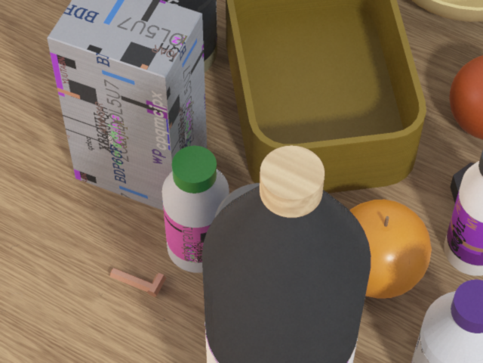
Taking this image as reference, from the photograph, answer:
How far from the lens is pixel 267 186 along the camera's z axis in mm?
560

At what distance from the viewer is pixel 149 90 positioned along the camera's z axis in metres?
0.793

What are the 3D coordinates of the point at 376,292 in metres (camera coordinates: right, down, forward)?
(0.094, 0.077, 0.845)

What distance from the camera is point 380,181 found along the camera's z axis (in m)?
0.923

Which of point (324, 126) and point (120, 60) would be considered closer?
point (120, 60)

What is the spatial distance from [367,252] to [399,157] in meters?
0.284

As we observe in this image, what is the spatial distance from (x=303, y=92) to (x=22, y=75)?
0.230 meters

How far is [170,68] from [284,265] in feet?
0.760

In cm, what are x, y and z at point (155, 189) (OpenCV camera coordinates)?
(-6.4, 0.6, 89.6)

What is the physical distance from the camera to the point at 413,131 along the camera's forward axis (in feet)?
2.887

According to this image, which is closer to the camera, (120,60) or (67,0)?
(120,60)

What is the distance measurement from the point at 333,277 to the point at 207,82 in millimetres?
412

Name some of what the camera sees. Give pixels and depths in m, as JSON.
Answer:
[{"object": "box", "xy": [129, 91], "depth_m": 0.803}, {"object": "bin", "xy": [327, 86], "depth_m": 0.979}]

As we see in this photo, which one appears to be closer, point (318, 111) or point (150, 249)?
point (150, 249)

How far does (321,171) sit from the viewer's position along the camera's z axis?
1.853ft

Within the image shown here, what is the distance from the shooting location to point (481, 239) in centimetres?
84.5

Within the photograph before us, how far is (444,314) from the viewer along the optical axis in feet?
2.460

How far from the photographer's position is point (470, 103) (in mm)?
911
